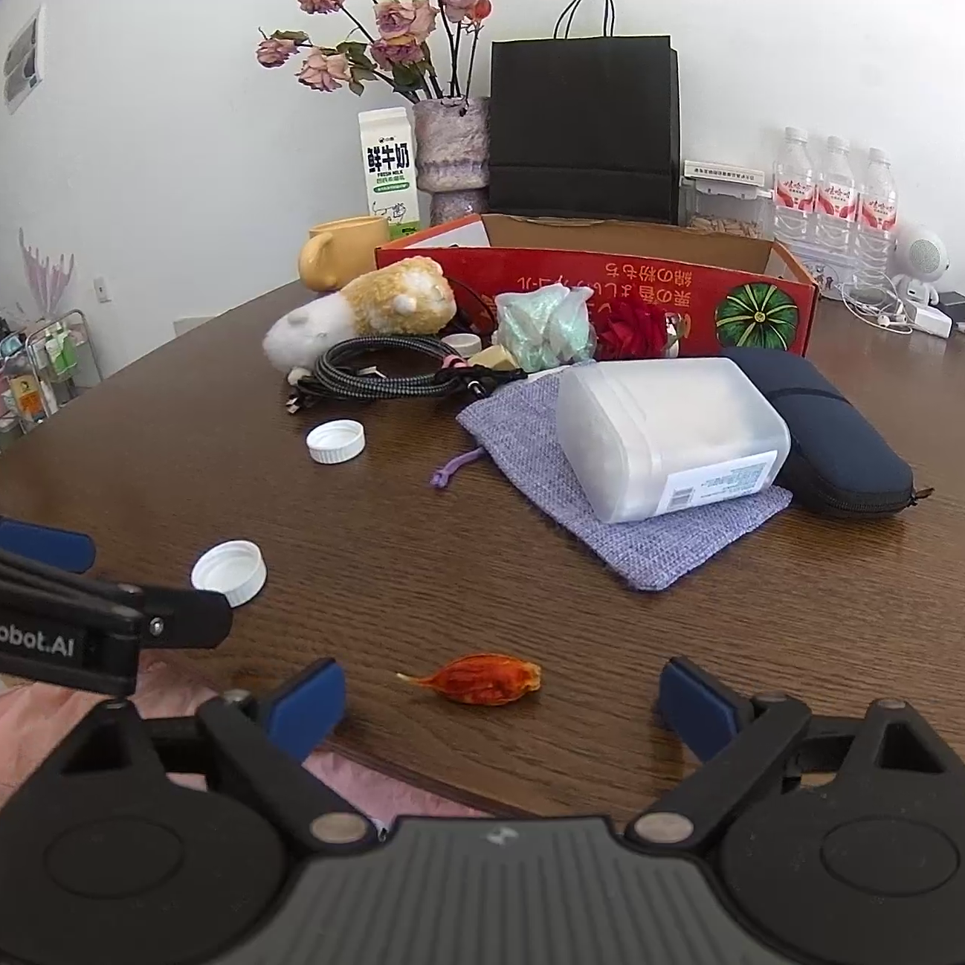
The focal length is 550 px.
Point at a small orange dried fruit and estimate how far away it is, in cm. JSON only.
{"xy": [476, 679], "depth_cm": 15.4}
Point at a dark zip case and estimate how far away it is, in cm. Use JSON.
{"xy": [831, 438], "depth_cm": 21.8}
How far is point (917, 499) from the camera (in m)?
0.230
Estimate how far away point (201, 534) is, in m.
0.227
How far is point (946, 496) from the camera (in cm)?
23.3
